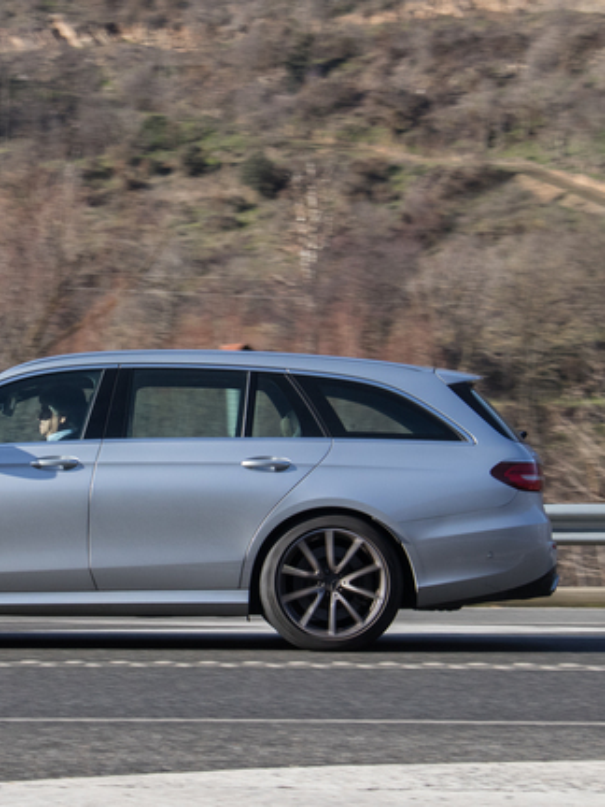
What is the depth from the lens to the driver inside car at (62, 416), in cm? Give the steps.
Edges: (62, 385), (62, 440)
Actual size across the line of sight ≈ 28.8 cm
Apparent size = 440 − 385 = 55 px
Focal length ≈ 2920 px
Distance = focal length × actual size / apparent size = 2920 × 28.8 / 55 = 1529.0 cm
